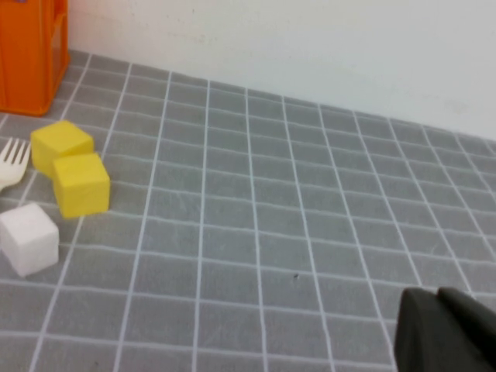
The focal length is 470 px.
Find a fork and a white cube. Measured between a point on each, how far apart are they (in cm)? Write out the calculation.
Fork: at (12, 167), depth: about 39.4 cm
White cube: at (28, 232), depth: about 30.7 cm
Offset across the image: about 7.1 cm
Depth offset = 39.4 - 30.7 = 8.7 cm
Straight-line distance = sqrt(offset across the image^2 + depth offset^2) = sqrt(7.1^2 + 8.7^2) = 11.2 cm
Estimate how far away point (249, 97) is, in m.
0.591
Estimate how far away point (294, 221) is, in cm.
43.3
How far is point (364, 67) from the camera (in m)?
0.588
